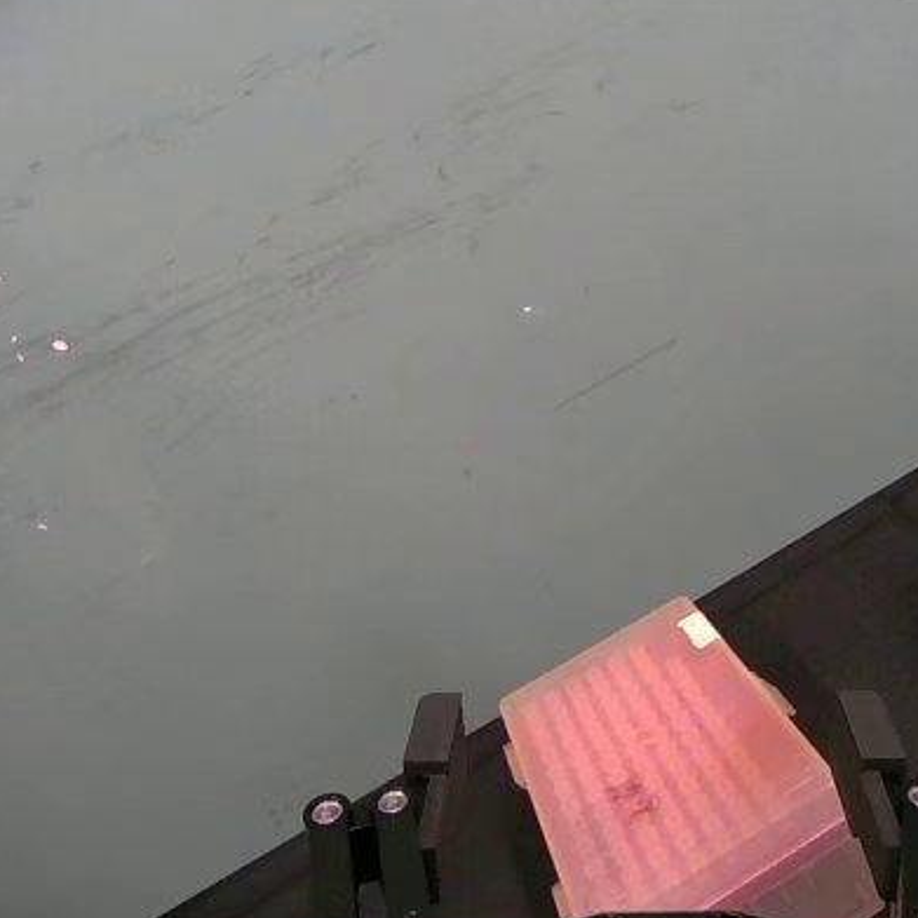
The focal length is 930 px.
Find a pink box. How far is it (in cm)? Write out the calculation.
Pixel: (672, 778)
Edge pixels: (549, 846), (785, 710)
Apparent size = sqrt((785 - 549)**2 + (846 - 710)**2) = 272 px
Real size ~ 7.4 cm
Distance = focal length * real size / apparent size = 930 * 7.4 / 272 = 25.3 cm
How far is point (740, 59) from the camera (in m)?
0.752
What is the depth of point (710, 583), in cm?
85.3
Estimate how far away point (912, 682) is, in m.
0.317
